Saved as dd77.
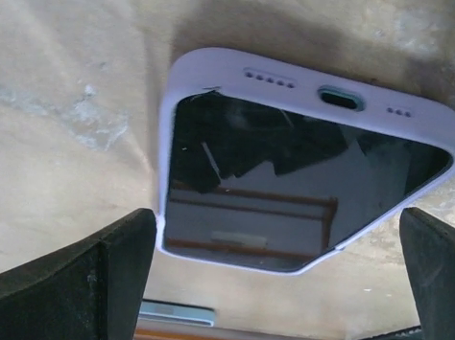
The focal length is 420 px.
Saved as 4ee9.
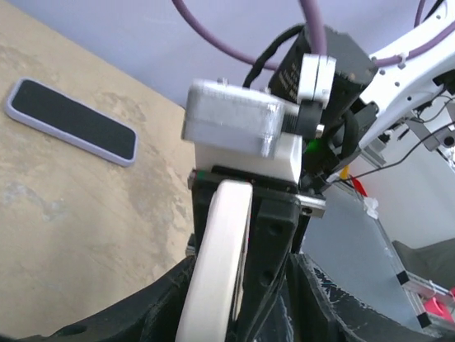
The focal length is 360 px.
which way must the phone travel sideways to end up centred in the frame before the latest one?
left
